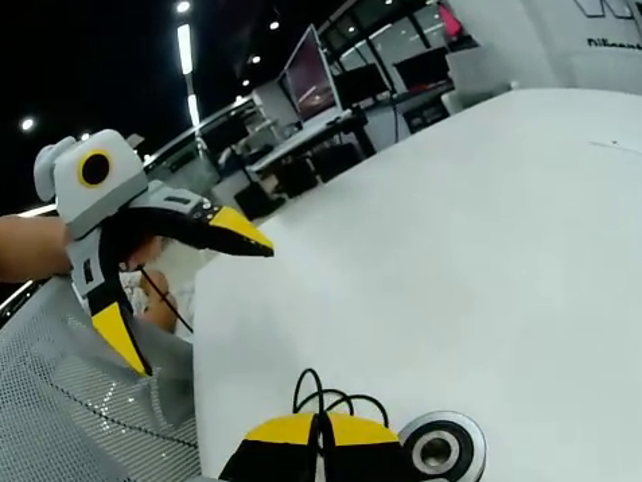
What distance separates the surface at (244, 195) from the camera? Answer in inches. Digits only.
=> 132.7
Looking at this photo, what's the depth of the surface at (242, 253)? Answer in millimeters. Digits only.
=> 180
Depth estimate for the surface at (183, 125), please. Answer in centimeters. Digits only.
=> 401.0
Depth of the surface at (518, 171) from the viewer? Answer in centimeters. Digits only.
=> 27.3
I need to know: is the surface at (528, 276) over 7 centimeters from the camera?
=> Yes
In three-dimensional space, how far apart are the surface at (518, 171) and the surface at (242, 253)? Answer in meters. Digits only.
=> 0.315
